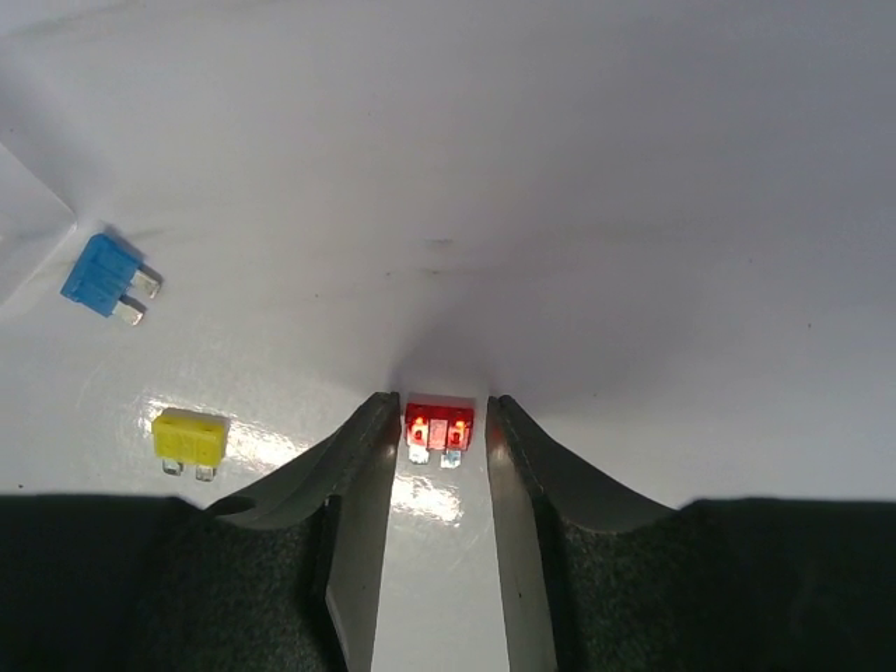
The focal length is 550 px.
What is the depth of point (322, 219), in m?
0.133
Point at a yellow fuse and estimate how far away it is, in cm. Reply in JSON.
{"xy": [191, 437], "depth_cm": 15.3}
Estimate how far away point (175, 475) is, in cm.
16.0
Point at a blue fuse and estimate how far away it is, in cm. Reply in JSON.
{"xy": [107, 269], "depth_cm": 13.7}
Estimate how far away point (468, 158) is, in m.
0.128
